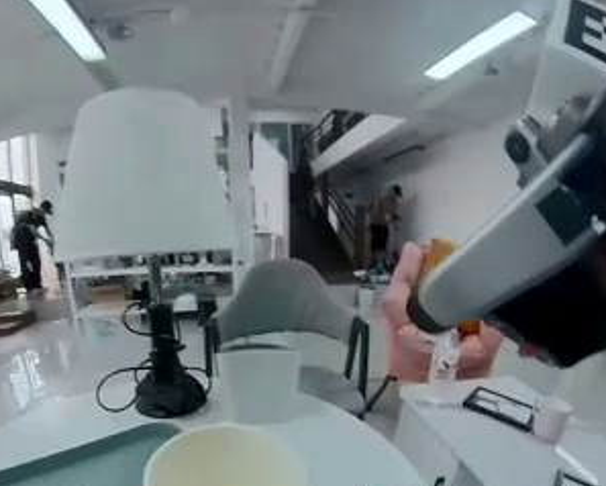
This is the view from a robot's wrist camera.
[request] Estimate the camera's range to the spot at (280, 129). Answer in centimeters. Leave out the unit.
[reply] 599.4
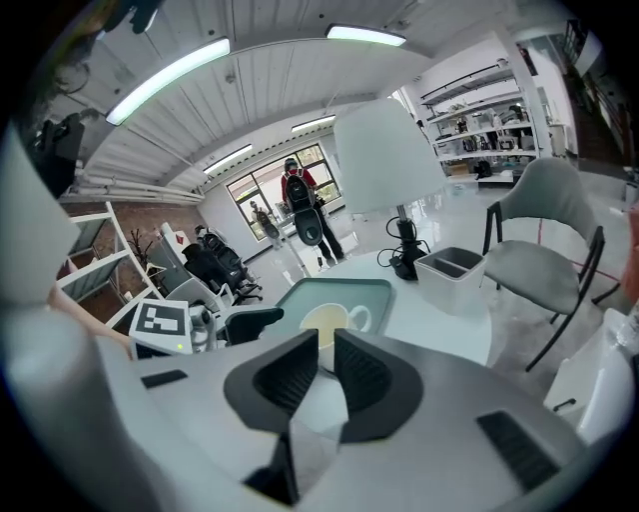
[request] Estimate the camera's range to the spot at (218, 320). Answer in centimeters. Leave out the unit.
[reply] 18.2
